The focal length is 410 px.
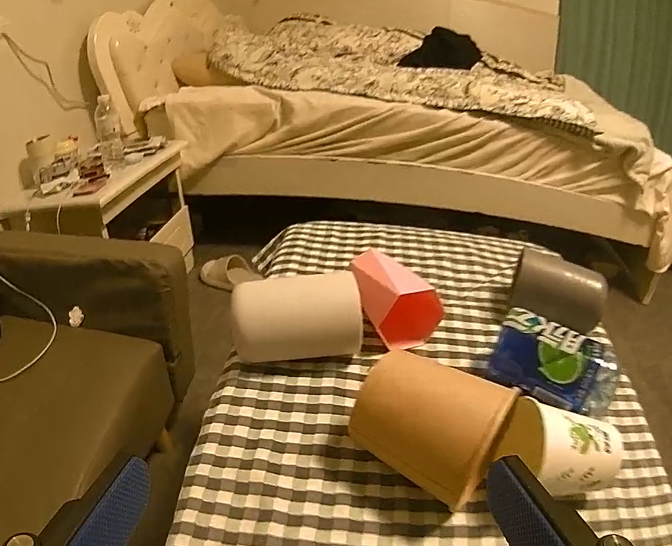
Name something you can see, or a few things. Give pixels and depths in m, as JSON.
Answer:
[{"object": "brown cup", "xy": [433, 422], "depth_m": 0.217}]

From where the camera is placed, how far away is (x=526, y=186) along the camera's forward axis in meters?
1.218

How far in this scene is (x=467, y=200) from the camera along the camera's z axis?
127.2cm

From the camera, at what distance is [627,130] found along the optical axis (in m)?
1.099

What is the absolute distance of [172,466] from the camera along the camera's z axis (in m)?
0.745

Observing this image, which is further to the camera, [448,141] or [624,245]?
[624,245]

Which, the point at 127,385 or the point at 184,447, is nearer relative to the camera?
the point at 127,385

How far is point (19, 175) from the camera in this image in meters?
0.907

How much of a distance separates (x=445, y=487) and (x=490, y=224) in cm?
141.2

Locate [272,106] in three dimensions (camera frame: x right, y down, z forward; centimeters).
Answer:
(-19.3, -53.6, 123.5)

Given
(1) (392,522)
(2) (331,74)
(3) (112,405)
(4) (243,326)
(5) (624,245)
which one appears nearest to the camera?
(1) (392,522)

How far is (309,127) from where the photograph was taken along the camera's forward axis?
124.0 centimetres

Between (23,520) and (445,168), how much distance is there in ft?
4.352

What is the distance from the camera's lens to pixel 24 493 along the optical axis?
38.5 centimetres

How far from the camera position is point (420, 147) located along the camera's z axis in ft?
4.040

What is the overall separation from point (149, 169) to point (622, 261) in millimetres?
1842

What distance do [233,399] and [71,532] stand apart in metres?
0.257

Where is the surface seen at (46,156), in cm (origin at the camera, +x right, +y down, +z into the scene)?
(-75.0, -34.4, 86.9)
